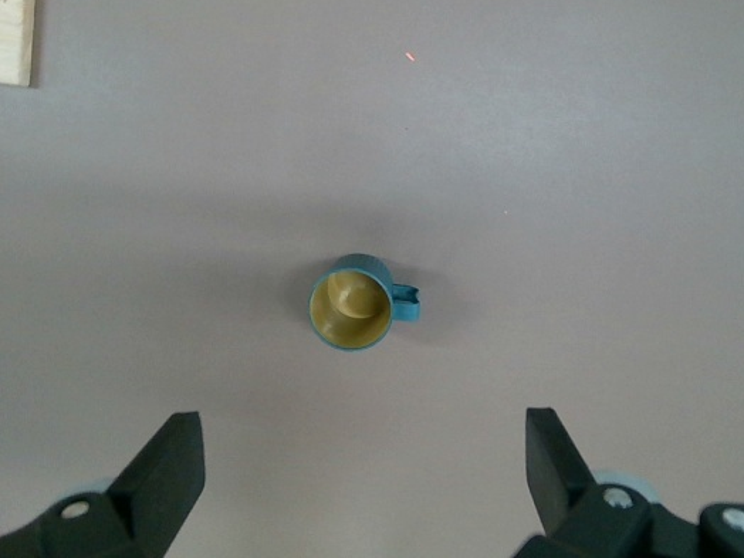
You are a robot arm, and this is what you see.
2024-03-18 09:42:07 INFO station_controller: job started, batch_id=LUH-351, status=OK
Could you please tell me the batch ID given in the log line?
LUH-351
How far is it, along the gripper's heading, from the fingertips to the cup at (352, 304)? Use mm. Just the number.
418
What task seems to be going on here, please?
The gripper seems to be approaching a mug, perhaps to pick it up.
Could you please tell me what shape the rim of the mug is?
Round, like a circle.
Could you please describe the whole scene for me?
A mug, blue outside and yellow inside, sits on a plain grey surface. Two dark gripper fingers reach in from the bottom corners. Part of a pale, wood-like object shows in the top left corner.
